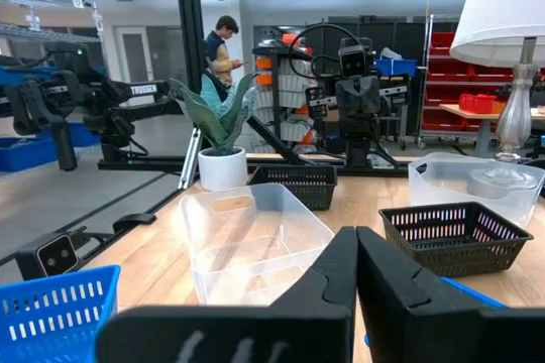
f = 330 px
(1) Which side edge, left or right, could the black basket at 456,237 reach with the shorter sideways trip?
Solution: right
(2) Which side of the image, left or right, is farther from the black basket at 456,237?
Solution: left
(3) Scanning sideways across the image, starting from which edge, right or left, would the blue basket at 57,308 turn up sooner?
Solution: left
